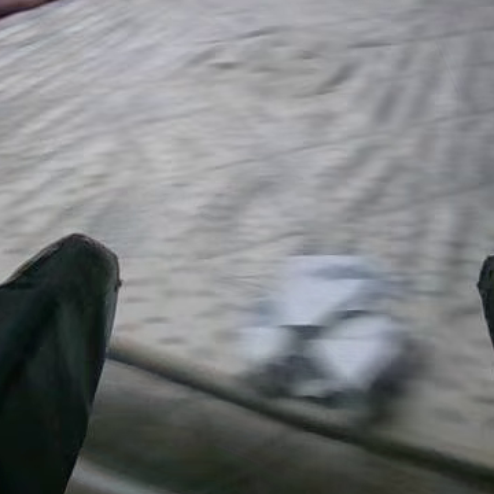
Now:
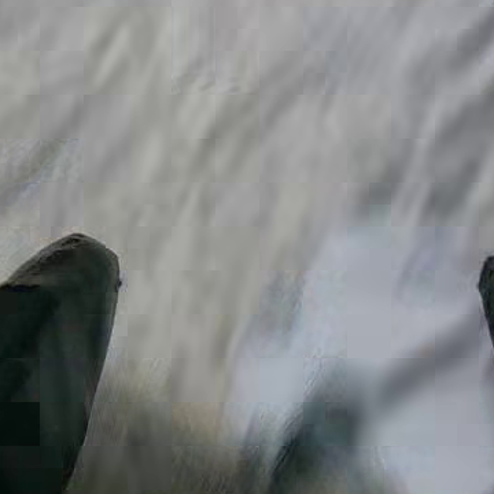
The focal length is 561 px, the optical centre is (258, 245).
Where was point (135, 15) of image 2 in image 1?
[126, 150]
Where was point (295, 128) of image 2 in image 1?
[248, 215]
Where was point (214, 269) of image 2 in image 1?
[213, 293]
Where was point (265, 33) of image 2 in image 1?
[218, 160]
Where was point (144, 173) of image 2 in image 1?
[157, 245]
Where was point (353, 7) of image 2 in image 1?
[273, 142]
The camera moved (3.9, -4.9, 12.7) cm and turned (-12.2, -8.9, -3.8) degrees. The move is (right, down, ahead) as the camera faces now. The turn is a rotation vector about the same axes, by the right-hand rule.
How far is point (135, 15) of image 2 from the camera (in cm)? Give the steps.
Match in image 1: (126, 150)
Lens distortion: small
Without the rotation = (126, 150) rotated by (12.2, 8.9, 3.8) degrees = (221, 18)
Disparity in x = 221 − 135 = 86 px
Pixels from centre = 221 − 258 = -37 px
Depth = (focal length × move right − pixels from centre × move ahead) / disparity = (561 × 3.9 − (-37) × 12.7) / 86 = (2187.9 − (-469.9)) / 86 = 2657.8 / 86 = 30.9 cm
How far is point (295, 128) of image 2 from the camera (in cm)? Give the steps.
Match in image 1: (248, 215)
Lens distortion: small
Without the rotation = (248, 215) rotated by (12.2, 8.9, 3.8) degrees = (343, 93)
Disparity in x = 343 − 295 = 48 px
Pixels from centre = 343 − 258 = 85 px
Depth = (focal length × move right − pixels from centre × move ahead) / disparity = (561 × 3.9 − 85 × 12.7) / 48 = (2187.9 − 1079.5) / 48 = 1108.4 / 48 = 23.1 cm
